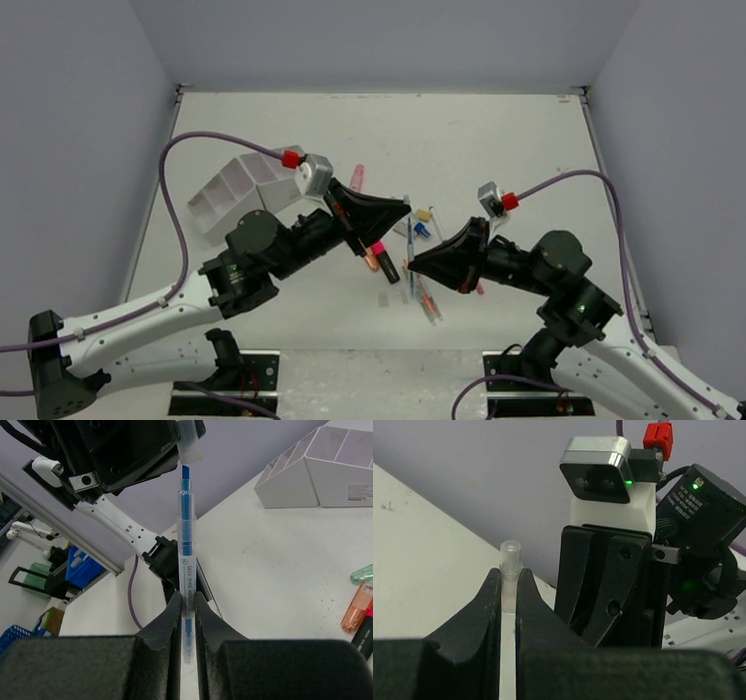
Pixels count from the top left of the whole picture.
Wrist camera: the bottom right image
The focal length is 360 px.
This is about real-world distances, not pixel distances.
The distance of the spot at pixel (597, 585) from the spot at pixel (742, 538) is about 0.551 m.
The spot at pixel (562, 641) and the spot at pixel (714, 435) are 0.641 m apart.
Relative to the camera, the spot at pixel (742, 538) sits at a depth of 0.685 m.
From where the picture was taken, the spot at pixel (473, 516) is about 0.817 m away.
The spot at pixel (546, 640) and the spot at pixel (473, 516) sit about 0.771 m from each other.
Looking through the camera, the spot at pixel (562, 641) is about 0.081 m away.
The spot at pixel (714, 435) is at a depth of 0.618 m.
